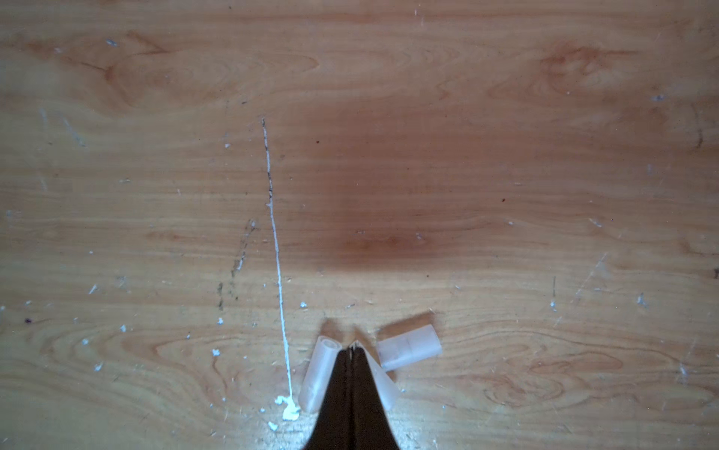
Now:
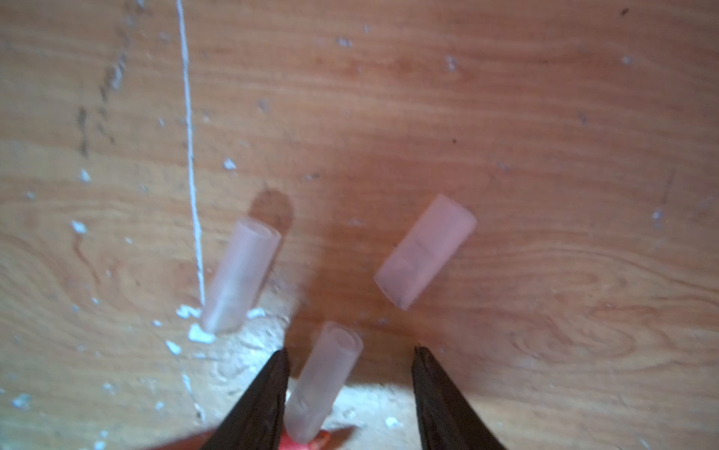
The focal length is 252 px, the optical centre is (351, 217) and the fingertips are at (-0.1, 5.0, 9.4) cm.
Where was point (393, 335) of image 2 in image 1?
[410, 400]
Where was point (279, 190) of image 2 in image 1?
[332, 316]
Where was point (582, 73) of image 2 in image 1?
[489, 232]
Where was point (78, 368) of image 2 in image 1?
[210, 448]
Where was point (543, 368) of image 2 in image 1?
[510, 411]
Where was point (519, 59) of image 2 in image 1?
[454, 229]
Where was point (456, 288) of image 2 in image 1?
[444, 363]
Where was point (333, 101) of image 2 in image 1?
[358, 263]
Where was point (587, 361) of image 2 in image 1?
[537, 403]
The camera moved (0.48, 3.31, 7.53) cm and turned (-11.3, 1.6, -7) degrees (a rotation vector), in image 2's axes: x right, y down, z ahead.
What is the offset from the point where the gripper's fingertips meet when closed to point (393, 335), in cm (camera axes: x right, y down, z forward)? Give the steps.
In image 1: (410, 400)
Lens distortion: small, but non-square pixels can throw off triangulation
Depth by eye: about 9.7 cm
Right of the camera: about 1.6 cm
Down from the camera: about 4.2 cm
From the fingertips = (right, down, depth) - fingertips = (1.6, 4.2, 9.7) - (-0.1, 5.0, 9.4) = (1.7, -0.8, 0.3) cm
Is that point where the fingertips would close? maybe
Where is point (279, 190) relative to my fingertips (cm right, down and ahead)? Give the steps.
In image 1: (332, 316)
Lens distortion: small, but non-square pixels can throw off triangulation
Depth by eye: about 9.2 cm
Right of the camera = (x - centre x) * depth / focal length = (279 - 351) * 9.2 / 252 = -2.6 cm
Down from the camera = (y - centre y) * depth / focal length = (190 - 217) * 9.2 / 252 = -1.0 cm
From the fingertips = (right, down, depth) - fingertips = (-2.6, -1.0, 9.2) - (-0.1, 5.0, 9.4) = (-2.5, -6.0, -0.2) cm
Is that point where the fingertips would close? no
